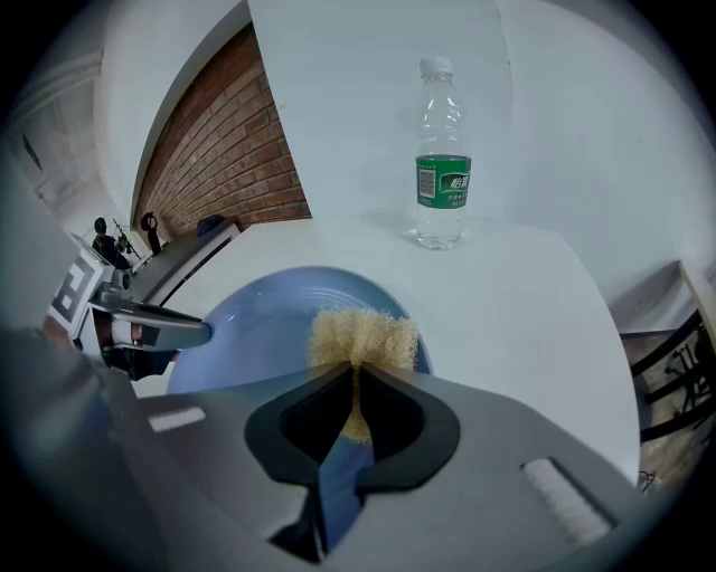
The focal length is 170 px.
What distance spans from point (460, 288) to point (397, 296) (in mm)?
73

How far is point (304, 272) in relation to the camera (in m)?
0.191

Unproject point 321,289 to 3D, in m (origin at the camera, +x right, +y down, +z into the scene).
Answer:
(-0.038, 0.012, 0.184)

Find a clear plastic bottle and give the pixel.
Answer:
(444, 169)

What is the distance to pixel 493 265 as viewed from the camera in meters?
0.183

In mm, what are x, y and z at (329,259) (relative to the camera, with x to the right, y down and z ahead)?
(-42, -31, 263)

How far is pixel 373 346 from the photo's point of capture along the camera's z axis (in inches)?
4.48

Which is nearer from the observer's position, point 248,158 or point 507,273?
point 507,273

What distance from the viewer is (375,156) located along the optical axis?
0.265 m

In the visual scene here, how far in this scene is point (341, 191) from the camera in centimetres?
33.5

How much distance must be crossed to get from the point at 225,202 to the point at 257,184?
1.030ft

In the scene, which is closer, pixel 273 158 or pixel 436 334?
pixel 436 334

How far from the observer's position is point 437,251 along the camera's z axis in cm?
22.4

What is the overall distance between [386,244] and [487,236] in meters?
0.166

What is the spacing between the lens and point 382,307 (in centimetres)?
14.4

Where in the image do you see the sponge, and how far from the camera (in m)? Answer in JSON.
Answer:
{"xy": [360, 336], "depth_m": 0.117}

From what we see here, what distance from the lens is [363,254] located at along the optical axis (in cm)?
25.6

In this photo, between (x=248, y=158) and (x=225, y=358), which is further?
(x=248, y=158)

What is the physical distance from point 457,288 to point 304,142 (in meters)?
0.376
